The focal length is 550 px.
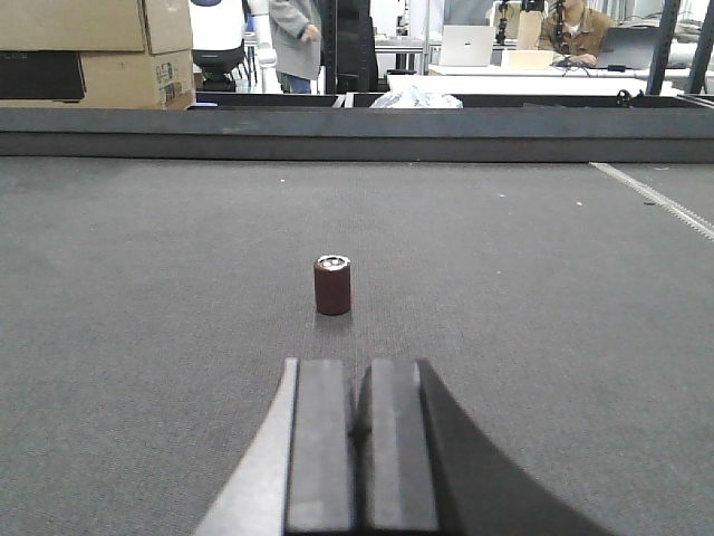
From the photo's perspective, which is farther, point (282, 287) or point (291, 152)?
point (291, 152)

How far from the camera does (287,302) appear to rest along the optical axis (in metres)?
0.465

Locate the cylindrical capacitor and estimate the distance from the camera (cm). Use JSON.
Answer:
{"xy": [331, 284], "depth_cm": 43.0}

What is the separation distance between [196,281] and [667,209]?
56.2 cm

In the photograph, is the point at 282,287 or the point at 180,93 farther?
the point at 180,93

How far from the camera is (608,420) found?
0.334 meters

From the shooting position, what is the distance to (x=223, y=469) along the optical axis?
30.0 cm

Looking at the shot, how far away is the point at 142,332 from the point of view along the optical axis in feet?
1.379

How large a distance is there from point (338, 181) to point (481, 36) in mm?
2453

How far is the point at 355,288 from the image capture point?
48.6 cm

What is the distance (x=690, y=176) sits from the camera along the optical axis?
2.657ft

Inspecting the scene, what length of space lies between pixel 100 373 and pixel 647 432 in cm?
34.4

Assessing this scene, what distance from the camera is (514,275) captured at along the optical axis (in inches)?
20.17

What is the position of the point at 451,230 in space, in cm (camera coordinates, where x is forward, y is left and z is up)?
(61.3, -10.6, 2.4)

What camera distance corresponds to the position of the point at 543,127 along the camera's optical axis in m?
0.860

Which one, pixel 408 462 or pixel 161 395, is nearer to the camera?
pixel 408 462

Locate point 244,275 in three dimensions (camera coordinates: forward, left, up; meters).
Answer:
(0.511, 0.102, -0.022)

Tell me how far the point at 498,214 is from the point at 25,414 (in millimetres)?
514
